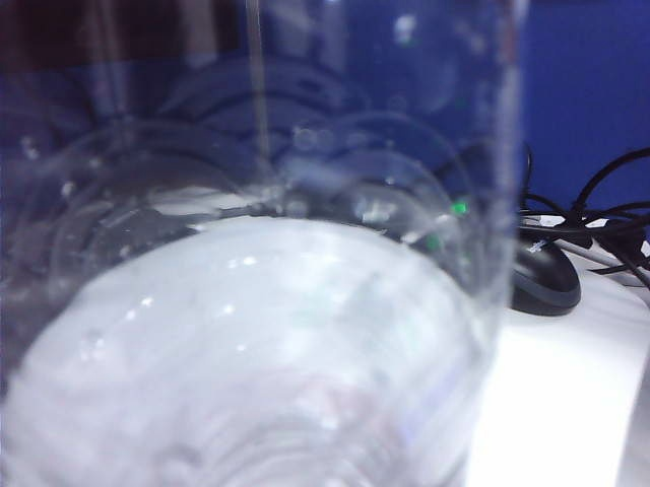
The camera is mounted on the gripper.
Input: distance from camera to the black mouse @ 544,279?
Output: 27cm
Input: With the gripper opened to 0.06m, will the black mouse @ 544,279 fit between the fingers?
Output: yes
